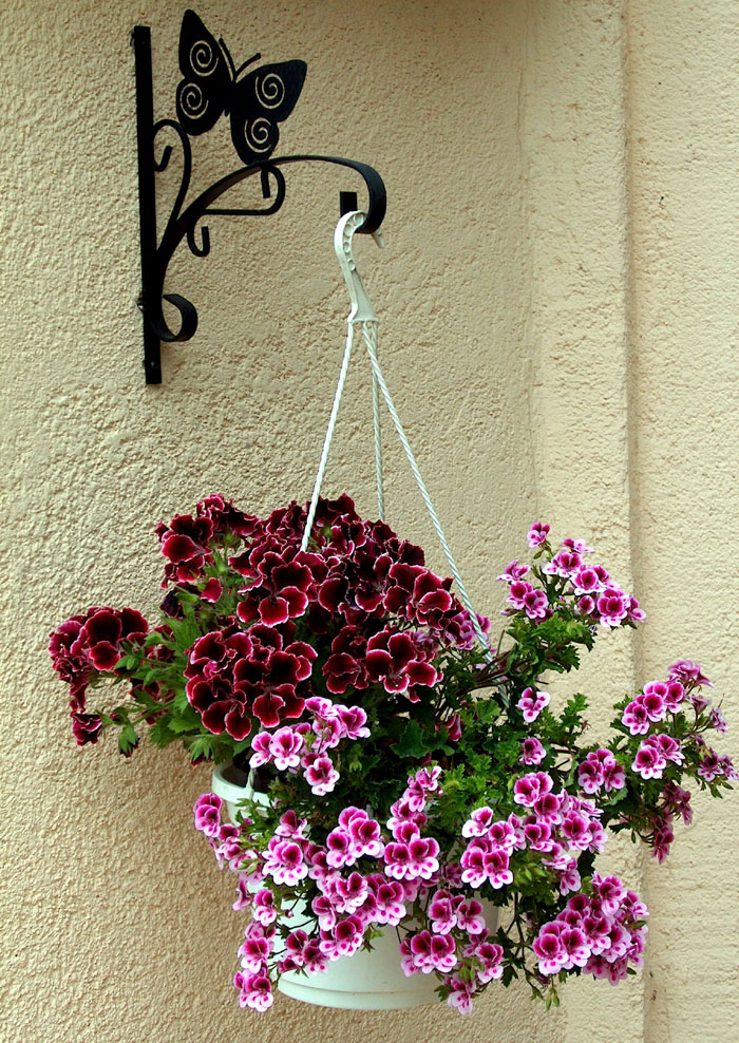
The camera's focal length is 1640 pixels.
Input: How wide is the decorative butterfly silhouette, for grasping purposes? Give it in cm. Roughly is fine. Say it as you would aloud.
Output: eleven centimetres
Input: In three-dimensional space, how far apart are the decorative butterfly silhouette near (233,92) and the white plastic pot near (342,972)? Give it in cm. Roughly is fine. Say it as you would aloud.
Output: seventy-five centimetres
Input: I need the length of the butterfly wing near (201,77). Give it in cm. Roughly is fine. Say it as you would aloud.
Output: eleven centimetres
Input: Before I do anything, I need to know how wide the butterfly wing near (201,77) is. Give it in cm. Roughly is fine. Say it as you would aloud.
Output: four centimetres
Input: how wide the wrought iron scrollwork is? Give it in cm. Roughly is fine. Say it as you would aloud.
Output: twenty-two centimetres
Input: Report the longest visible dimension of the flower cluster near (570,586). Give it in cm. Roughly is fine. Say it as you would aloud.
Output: twelve centimetres
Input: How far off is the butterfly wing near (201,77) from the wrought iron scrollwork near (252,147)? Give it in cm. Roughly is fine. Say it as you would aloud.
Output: eight centimetres
